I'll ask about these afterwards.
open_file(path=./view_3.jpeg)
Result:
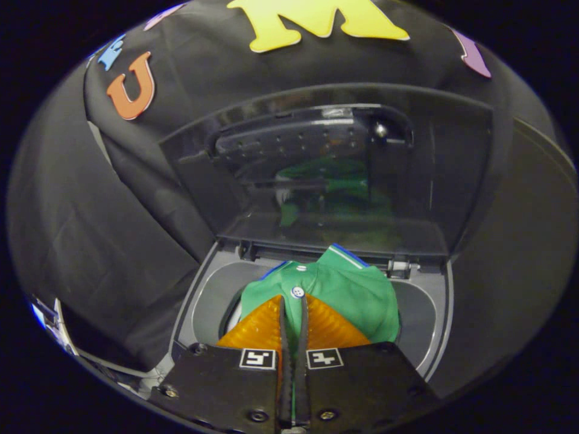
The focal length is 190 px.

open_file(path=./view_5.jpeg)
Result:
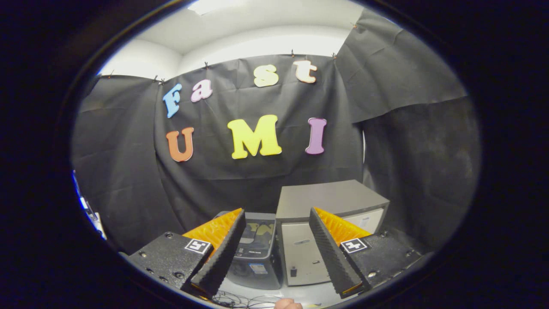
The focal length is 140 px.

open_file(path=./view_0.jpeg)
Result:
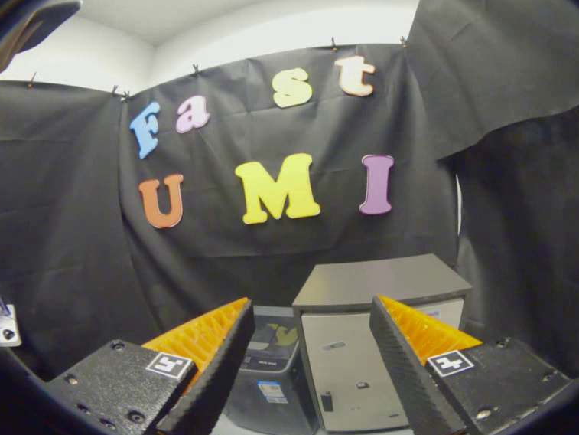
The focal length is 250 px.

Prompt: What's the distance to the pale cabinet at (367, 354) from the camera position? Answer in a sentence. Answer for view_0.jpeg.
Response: The distance between the lens and the pale cabinet at (367, 354) is 45.4 centimetres.

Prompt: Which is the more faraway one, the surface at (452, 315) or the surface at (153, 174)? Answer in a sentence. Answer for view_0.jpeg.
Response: Of the surface at (452, 315) and the surface at (153, 174), the camera is farther from the surface at (153, 174).

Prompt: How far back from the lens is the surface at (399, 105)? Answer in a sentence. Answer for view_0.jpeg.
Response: The picture puts the surface at (399, 105) at a depth of 90.4 centimetres.

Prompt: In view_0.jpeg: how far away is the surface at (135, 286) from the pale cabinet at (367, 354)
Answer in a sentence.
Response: Between the pale cabinet at (367, 354) and the surface at (135, 286), the distance is 126.8 centimetres.

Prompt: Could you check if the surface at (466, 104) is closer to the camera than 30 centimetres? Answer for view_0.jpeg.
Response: nope

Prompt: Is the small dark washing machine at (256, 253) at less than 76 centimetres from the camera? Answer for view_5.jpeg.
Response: yep

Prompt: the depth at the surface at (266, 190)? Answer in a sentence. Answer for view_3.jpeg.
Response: The surface at (266, 190) sits 22.1 centimetres from the camera.

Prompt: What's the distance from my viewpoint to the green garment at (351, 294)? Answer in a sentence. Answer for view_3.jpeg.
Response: The green garment at (351, 294) sits 12.8 centimetres from the camera.

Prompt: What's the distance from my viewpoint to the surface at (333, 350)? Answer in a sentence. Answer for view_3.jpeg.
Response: The surface at (333, 350) lies at roughly 6.1 centimetres from the camera.

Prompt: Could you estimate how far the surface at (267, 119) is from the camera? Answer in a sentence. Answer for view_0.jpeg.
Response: From where the picture was taken, the surface at (267, 119) is about 105.3 centimetres away.

